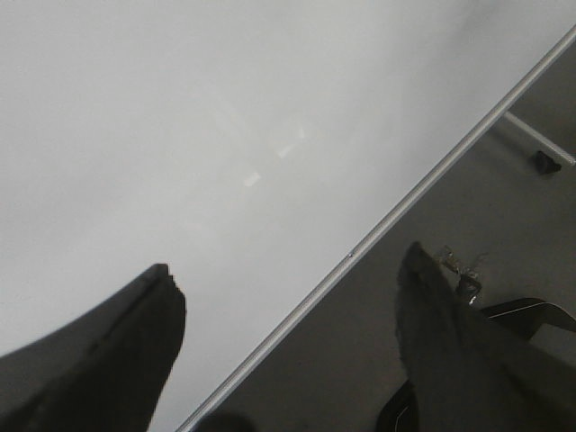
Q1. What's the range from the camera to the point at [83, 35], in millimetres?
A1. 241

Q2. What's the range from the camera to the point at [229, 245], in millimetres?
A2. 350

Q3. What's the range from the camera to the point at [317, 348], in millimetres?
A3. 1064

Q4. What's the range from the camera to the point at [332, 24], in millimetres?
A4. 325

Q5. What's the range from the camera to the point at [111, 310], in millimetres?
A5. 89

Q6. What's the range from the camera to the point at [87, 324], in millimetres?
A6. 84

